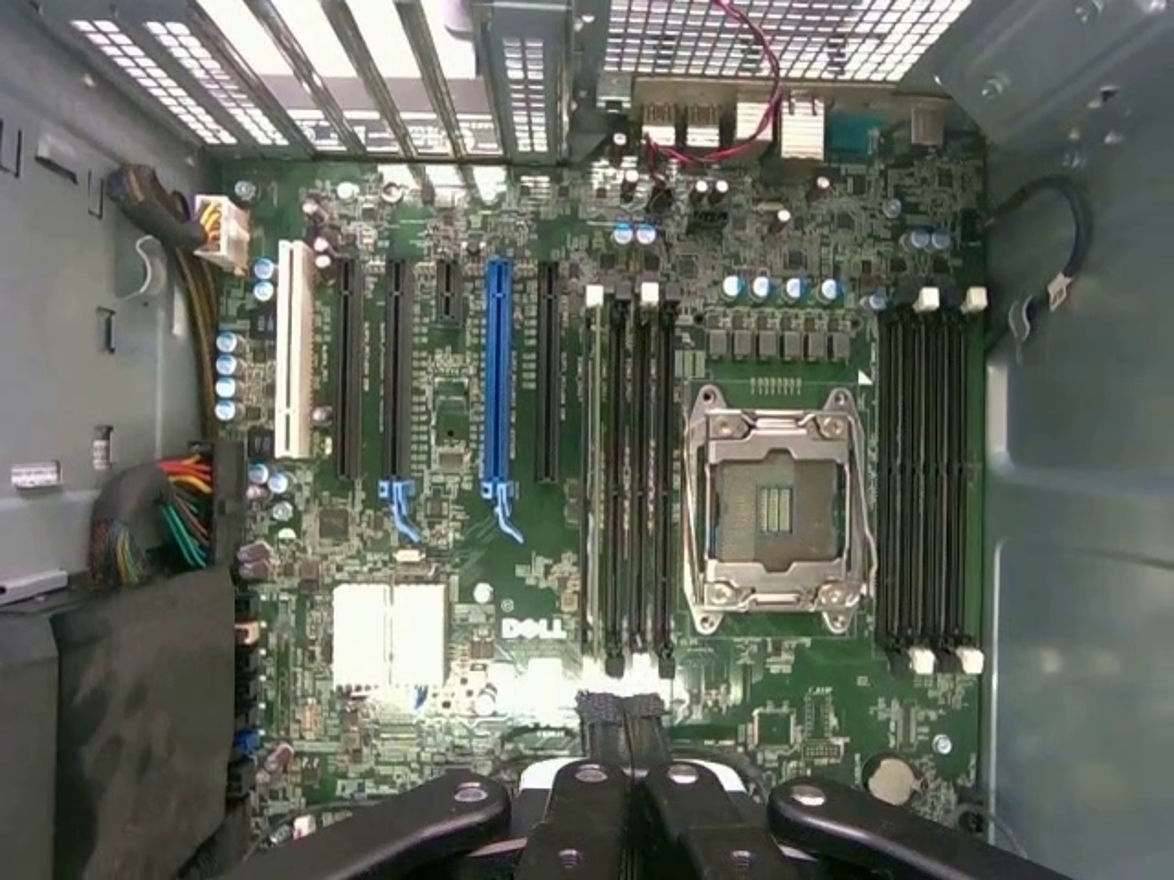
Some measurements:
Looking at the picture, what's the actual width of the heatsink seen at (382, 635)?
A. 2.3 cm
B. 8.9 cm
C. 1.2 cm
D. 4.6 cm
=> D
Compare the depth of the slot covers seen at (221, 83) and the heatsink seen at (382, 635); which is closer to the camera?
A. the slot covers
B. the heatsink
=> A
How much is the distance from the well-lit motherboard seen at (461, 422) to the heatsink seen at (382, 635)?
A. 9.3 cm
B. 16.5 cm
=> A
